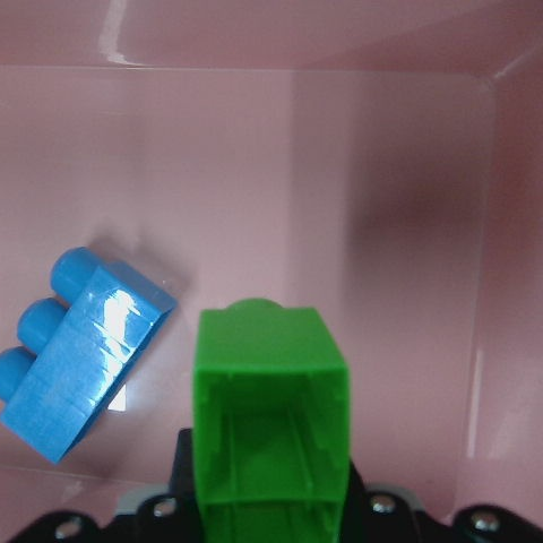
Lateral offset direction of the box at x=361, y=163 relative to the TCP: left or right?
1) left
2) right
2)

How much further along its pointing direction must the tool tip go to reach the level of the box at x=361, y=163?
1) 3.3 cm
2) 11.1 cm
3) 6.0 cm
2)

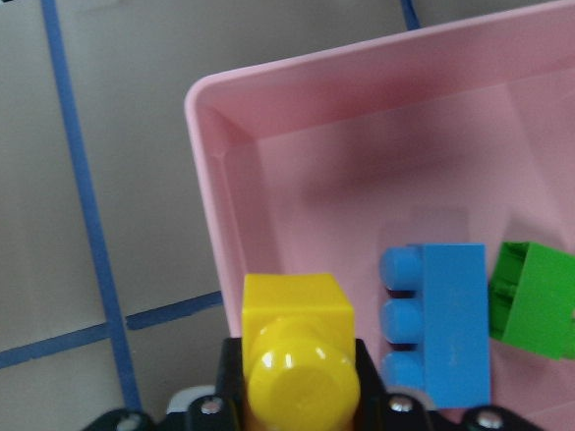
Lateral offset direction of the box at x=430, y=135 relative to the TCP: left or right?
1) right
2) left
1)

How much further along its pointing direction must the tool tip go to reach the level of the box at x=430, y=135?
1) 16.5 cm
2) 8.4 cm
1)

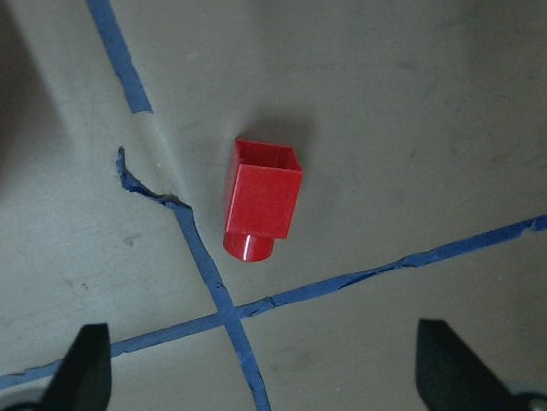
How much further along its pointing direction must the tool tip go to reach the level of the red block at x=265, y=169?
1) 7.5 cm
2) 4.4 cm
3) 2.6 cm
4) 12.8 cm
1)

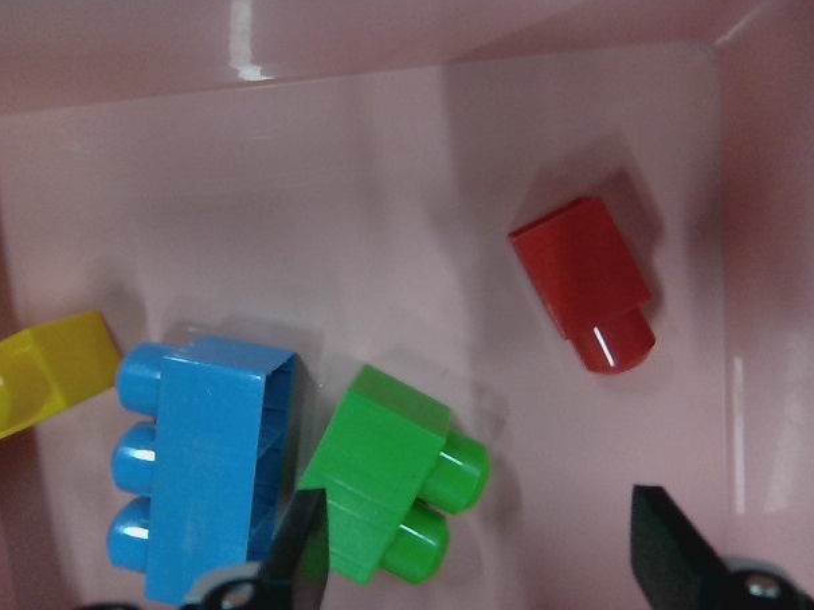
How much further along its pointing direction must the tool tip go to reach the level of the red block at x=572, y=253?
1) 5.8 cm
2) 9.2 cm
1)

